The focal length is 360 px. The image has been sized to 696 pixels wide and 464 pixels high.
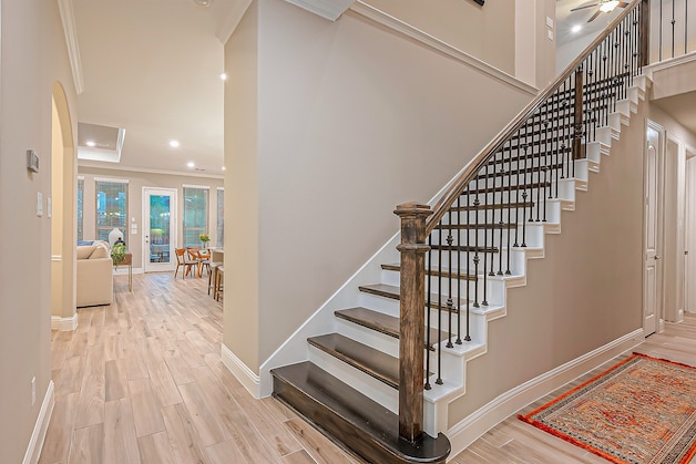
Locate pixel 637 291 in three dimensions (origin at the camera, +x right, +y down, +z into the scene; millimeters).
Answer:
(3005, 621, 3744)

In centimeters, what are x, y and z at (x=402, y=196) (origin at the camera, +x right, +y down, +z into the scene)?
(52, -34, 341)

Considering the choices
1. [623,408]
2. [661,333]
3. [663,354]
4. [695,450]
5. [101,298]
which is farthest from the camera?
[101,298]

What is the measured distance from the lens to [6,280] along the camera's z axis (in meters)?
1.34

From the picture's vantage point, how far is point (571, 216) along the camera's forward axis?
283 cm

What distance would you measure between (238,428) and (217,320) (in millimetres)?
2657

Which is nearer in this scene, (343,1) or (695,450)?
(695,450)

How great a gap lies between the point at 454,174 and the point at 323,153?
179cm

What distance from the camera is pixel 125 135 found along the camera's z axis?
6.38 meters

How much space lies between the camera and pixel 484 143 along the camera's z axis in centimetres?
427

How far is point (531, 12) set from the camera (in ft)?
16.6

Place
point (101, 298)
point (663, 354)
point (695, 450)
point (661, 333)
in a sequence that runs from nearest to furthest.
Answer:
point (695, 450) → point (663, 354) → point (661, 333) → point (101, 298)

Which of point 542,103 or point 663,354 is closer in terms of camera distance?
point 542,103

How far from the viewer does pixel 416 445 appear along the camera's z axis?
5.57 feet

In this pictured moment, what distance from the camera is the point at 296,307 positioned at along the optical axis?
8.85 ft

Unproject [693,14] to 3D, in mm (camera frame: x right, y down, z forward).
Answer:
(5030, -3165, 5276)

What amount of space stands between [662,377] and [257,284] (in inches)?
130

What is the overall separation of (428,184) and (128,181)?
879cm

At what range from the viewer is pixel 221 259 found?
6.32m

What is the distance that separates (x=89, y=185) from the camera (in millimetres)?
8975

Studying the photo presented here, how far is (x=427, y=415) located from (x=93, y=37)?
4064 mm

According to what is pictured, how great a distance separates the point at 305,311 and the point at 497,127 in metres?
3.28

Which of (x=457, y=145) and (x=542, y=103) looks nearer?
(x=542, y=103)
